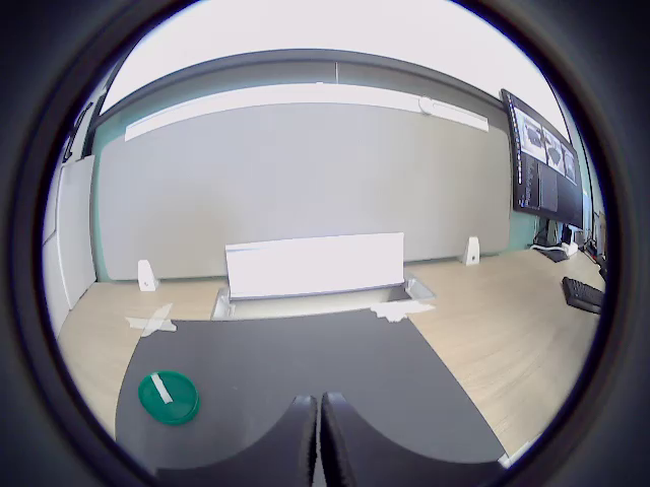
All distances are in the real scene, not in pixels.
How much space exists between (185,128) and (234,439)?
0.451m

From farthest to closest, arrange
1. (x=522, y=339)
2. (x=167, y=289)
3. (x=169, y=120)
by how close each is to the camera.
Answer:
(x=167, y=289), (x=169, y=120), (x=522, y=339)

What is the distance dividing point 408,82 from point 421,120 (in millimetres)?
89

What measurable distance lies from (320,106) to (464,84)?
350 mm

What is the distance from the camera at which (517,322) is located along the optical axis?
0.326 metres

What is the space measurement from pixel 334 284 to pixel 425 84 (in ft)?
1.421

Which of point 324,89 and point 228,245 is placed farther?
point 228,245

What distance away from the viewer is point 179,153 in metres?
0.387

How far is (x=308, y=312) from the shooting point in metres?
0.433

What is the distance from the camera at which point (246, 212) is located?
44.6 cm

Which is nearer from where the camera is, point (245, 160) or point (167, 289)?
point (245, 160)

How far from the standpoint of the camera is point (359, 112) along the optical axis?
41.6 cm

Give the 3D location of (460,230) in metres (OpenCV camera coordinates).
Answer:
(0.271, -0.043, 0.530)

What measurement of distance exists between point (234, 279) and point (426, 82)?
1.720ft

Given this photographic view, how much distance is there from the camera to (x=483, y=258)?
59.3 cm

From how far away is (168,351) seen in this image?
285 millimetres

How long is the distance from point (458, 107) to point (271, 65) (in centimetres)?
38.3

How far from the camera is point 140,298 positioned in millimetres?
408

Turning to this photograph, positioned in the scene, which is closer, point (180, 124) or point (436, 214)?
point (180, 124)

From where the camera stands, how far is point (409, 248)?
1.708ft

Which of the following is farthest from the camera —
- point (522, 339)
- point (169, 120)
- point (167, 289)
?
point (167, 289)

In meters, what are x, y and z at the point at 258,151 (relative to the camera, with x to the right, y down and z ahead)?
(-0.108, -0.156, 0.415)

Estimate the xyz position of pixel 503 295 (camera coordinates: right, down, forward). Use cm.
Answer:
(31.8, 8.0, 41.4)
